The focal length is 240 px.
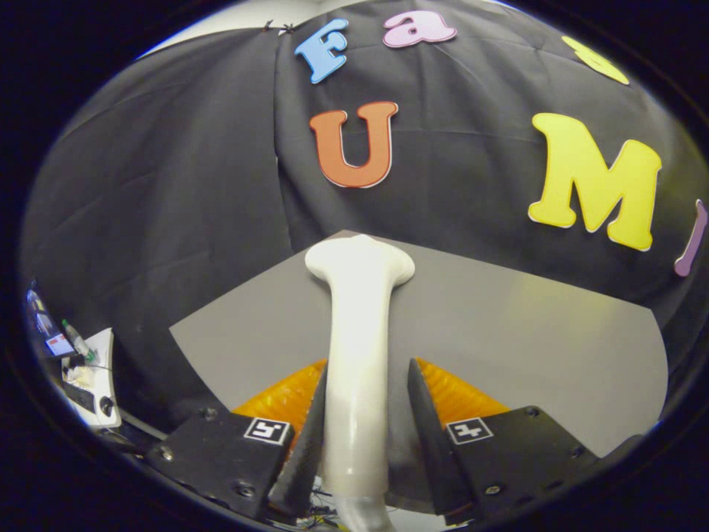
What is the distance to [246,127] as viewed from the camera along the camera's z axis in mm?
610

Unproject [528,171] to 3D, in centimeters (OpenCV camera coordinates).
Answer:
(38.9, -25.2, 39.1)

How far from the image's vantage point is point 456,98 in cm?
38.4

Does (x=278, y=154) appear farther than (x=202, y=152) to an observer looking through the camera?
Yes

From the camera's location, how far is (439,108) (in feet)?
1.394

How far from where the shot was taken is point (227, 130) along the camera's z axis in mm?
569

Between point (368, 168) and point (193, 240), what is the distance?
1.963 ft

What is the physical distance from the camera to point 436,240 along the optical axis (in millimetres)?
653

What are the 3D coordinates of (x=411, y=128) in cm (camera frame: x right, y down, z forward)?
(13.7, -40.6, 49.8)

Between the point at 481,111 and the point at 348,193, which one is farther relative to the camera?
the point at 348,193

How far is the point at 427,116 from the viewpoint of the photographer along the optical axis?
0.455 m

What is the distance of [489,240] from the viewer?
21.82 inches

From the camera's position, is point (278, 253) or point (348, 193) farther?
point (278, 253)

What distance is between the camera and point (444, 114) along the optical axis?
1.407 ft

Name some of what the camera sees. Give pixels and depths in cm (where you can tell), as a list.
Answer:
- white garment steamer [357,355]
- grey table [546,332]: 14.9 cm

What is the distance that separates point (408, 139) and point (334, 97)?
29.8 cm

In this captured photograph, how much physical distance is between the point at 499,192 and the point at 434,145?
209 mm

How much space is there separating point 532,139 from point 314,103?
2.156 feet
